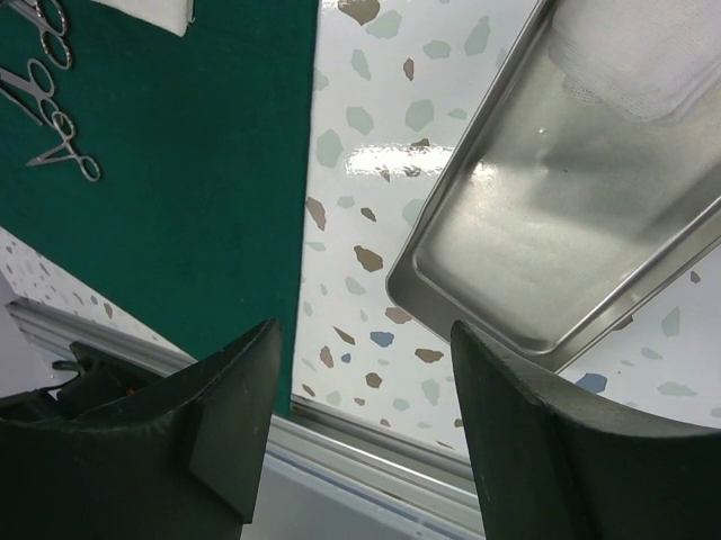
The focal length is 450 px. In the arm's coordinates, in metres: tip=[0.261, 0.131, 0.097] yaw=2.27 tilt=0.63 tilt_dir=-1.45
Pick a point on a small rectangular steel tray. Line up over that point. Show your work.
Small rectangular steel tray: pixel (567, 208)
Where the gripper would land: (462, 232)
Offset right in the image ≈ 0.044 m
Offset up in the image ≈ 0.022 m
Image right, in the arm's axes = (cos(yaw), sin(yaw)) = (cos(2.27), sin(2.27)) = (-0.644, 0.765)
Image up, in the arm's axes = (-sin(yaw), cos(yaw)) = (-0.765, -0.644)
Move = offset right · image right + offset up · image up = 0.044 · (-0.644, 0.765) + 0.022 · (-0.765, -0.644) = (-0.045, 0.019) m
New position = tip + move = (0.261, 0.131) + (-0.045, 0.019) = (0.216, 0.150) m
Length of the move = √((-0.045)² + 0.019²) = 0.049 m
Lined up before the move (within 0.02 m)? 0.049 ≥ 0.02, so no
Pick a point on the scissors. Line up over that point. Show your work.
Scissors: pixel (88, 165)
Where the gripper would land: (462, 232)
Offset right in the image ≈ -0.320 m
Offset up in the image ≈ -0.017 m (measured parallel to the ground, though from here the point appears above the landing spot)
Image right, in the arm's axes = (cos(yaw), sin(yaw)) = (cos(2.27), sin(2.27)) = (-0.644, 0.765)
Image up, in the arm's axes = (-sin(yaw), cos(yaw)) = (-0.765, -0.644)
Move = offset right · image right + offset up · image up = -0.320 · (-0.644, 0.765) + (-0.017) · (-0.765, -0.644) = (0.219, -0.234) m
New position = tip + move = (0.261, 0.131) + (0.219, -0.234) = (0.480, -0.103) m
Length of the move = √(0.219² + (-0.234)²) = 0.320 m
Lined up before the move (within 0.02 m)? 0.320 ≥ 0.02, so no
